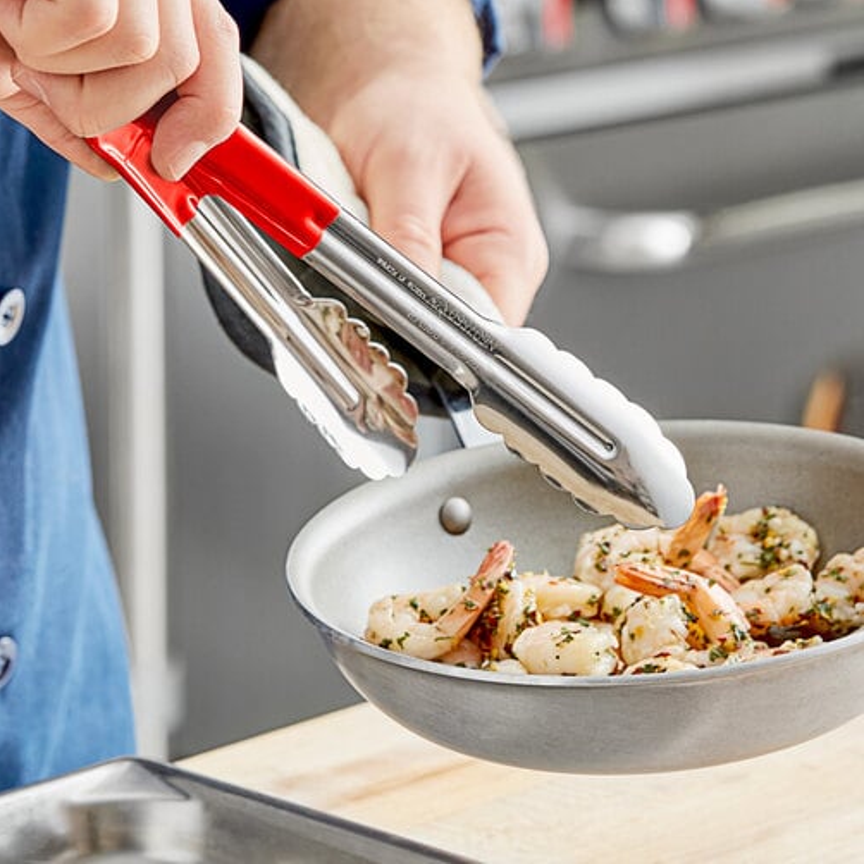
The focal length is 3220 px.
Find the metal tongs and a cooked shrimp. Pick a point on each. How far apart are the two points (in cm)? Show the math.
Metal tongs: at (441, 331), depth ~ 88.3 cm
Cooked shrimp: at (654, 546), depth ~ 98.8 cm
Gap across the image ~ 9.5 cm
Depth gap = 98.8 - 88.3 = 10.5 cm
Total distance = sqrt(gap across the image**2 + depth gap**2) = sqrt(9.5**2 + 10.5**2) = 14.2 cm
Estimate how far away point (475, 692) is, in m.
0.88
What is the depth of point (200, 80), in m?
0.84
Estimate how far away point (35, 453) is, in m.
1.13
